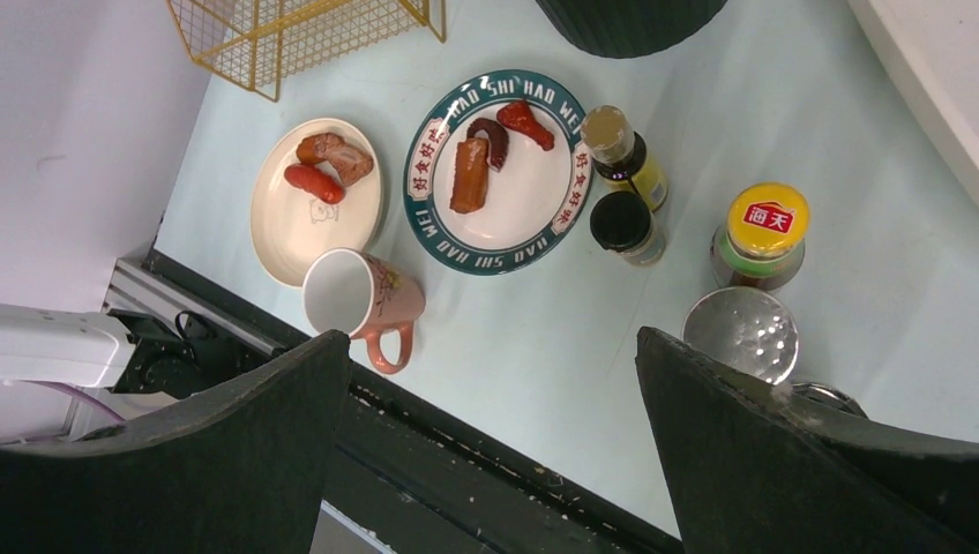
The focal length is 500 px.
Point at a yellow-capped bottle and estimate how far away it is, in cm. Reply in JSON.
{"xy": [627, 166], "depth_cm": 32.8}
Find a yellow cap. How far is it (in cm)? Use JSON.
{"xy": [769, 208], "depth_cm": 21.9}
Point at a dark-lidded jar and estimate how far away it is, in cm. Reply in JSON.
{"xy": [627, 231], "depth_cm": 33.1}
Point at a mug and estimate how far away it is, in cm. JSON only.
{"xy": [344, 299], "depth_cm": 46.4}
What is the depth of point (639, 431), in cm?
41.4
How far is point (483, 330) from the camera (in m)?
0.48
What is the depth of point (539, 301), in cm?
46.2
